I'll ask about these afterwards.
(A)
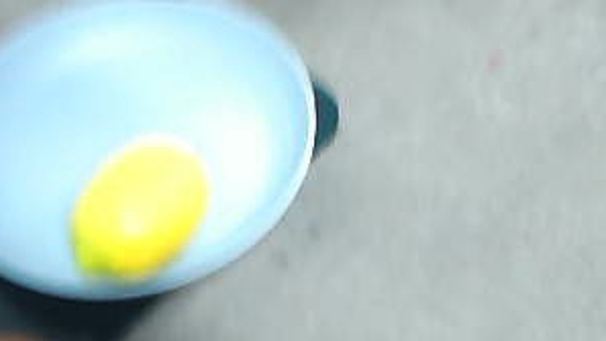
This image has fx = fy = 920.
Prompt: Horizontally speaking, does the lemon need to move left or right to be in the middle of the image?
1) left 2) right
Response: 2) right

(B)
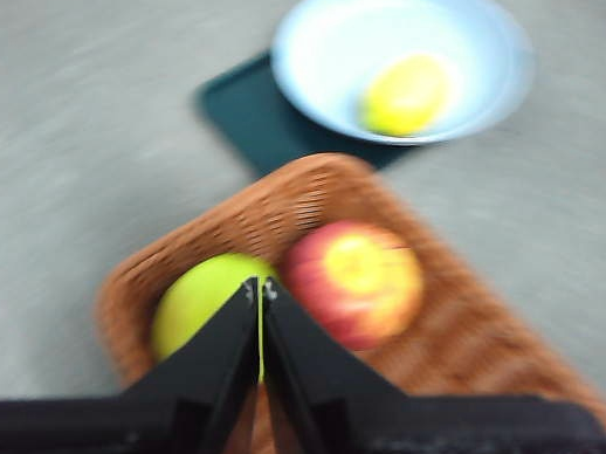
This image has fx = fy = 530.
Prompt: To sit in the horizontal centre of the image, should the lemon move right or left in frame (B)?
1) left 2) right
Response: 1) left

